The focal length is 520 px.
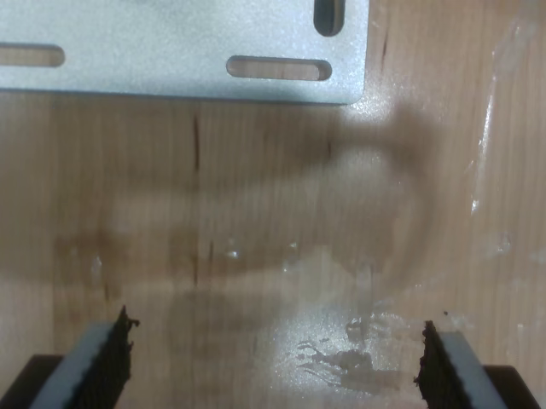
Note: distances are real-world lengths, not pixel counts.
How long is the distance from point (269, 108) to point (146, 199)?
0.047 meters

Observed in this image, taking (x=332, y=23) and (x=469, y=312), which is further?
(x=469, y=312)

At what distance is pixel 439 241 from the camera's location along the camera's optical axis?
17.4 cm

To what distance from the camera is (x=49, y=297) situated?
16.2 centimetres

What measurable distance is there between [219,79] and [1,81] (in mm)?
61

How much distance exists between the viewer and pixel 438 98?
0.167 metres

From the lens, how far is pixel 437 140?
0.169 metres

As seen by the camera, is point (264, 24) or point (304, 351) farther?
point (304, 351)

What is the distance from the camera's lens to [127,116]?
0.513 feet

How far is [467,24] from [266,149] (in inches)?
2.93

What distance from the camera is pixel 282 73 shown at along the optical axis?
15.7cm

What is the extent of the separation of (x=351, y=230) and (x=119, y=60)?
0.288 feet

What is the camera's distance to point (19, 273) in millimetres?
160

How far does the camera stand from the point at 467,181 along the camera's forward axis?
172 mm

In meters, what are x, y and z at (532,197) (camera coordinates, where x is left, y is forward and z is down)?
(-0.085, 0.175, -0.002)

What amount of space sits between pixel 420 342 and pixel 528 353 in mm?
40

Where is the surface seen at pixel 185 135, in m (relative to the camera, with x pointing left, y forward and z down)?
(0.029, 0.159, -0.020)

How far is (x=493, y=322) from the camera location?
0.592 ft

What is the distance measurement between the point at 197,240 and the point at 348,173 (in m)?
0.053

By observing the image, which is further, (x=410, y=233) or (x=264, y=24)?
(x=410, y=233)

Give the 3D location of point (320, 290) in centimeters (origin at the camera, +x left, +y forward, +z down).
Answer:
(-1.3, 17.2, 2.9)
